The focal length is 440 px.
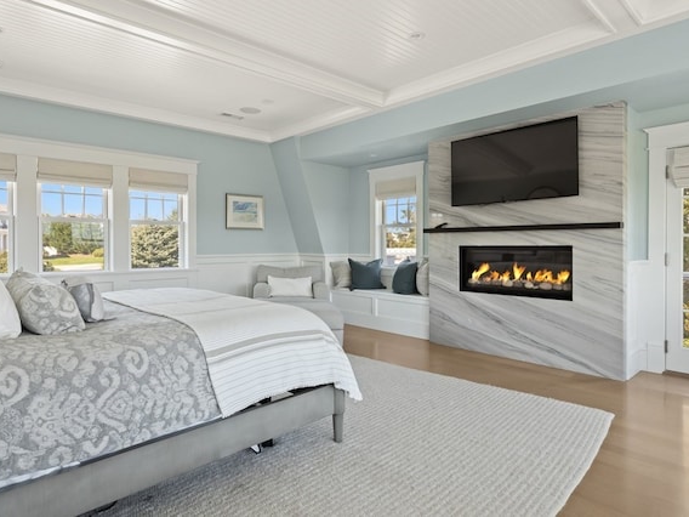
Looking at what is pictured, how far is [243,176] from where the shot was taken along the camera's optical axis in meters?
6.22

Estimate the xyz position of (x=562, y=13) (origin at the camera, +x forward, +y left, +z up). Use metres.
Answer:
(3.17, -1.53, 1.72)

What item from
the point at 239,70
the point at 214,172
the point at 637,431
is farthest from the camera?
the point at 214,172

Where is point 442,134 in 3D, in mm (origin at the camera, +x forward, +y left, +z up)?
(4848, -1056, 1347)

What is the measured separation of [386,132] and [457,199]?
3.60 feet

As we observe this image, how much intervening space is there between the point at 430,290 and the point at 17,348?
4335mm

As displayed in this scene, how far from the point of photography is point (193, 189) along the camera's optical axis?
5.69m

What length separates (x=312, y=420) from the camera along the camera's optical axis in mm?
2389

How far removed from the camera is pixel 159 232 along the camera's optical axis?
554 cm

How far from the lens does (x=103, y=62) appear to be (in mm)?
3824

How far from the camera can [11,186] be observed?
444 centimetres

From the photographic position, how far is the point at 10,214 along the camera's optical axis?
443 cm

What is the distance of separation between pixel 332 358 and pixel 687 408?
8.66 ft

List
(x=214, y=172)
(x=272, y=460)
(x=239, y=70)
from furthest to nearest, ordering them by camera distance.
(x=214, y=172) > (x=239, y=70) > (x=272, y=460)

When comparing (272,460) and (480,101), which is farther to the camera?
(480,101)

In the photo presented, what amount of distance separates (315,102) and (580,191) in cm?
285

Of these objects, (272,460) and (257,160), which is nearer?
(272,460)

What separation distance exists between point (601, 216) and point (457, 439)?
8.34ft

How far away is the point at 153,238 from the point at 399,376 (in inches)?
140

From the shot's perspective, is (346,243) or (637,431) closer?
(637,431)

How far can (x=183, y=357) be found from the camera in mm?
1924

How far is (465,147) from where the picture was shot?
15.9 ft

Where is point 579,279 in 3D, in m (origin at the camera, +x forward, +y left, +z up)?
(4.15, -2.16, -0.20)
